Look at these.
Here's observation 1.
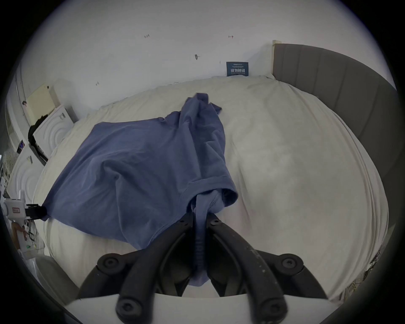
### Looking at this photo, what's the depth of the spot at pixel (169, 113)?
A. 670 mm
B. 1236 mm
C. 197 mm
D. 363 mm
D.

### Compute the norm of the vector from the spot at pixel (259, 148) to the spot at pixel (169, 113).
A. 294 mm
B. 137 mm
A.

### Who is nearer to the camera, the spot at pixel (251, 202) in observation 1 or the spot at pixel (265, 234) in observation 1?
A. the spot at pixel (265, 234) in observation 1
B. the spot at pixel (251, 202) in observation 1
A.

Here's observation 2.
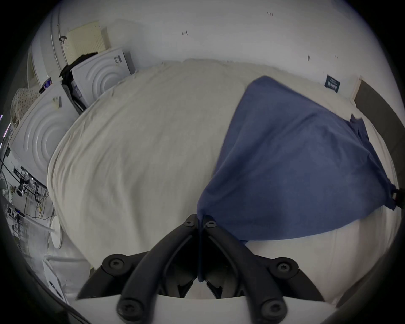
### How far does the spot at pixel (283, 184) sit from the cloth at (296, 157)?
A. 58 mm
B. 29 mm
A.

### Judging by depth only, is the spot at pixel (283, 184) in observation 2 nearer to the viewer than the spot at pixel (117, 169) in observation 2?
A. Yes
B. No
A.

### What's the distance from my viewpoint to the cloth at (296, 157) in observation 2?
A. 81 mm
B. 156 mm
B.

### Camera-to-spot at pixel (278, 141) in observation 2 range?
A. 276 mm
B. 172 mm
B.

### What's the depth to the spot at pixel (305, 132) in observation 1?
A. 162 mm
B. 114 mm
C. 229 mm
C.

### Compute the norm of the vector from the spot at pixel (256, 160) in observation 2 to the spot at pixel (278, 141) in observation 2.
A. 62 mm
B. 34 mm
A.

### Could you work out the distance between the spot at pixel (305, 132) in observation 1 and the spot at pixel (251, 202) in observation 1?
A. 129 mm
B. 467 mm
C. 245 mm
C.

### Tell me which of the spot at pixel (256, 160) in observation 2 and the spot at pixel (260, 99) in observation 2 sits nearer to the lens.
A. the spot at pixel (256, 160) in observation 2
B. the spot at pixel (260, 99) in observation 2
A.

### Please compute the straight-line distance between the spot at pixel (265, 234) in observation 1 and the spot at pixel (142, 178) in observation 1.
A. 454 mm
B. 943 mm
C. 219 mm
C.

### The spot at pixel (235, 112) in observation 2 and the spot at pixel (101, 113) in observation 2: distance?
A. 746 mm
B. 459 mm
B.

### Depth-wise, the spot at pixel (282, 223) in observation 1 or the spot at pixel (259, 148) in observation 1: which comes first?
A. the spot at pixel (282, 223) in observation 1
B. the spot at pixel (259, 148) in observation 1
A.

